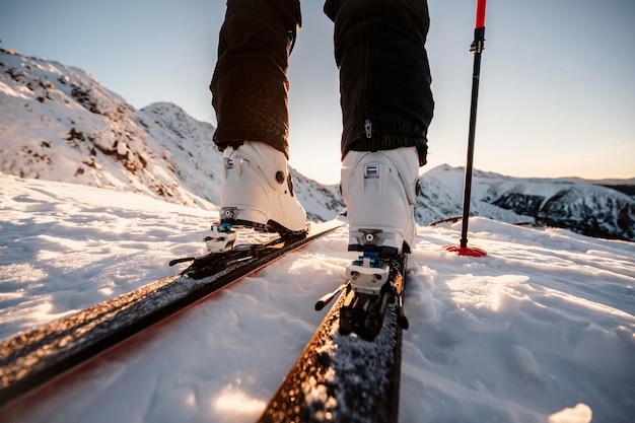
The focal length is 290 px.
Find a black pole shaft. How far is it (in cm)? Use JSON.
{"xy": [471, 135], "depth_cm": 78.1}
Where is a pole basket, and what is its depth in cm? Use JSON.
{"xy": [466, 251], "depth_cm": 72.7}
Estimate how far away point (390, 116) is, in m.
0.442
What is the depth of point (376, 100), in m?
0.446
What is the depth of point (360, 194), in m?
0.450
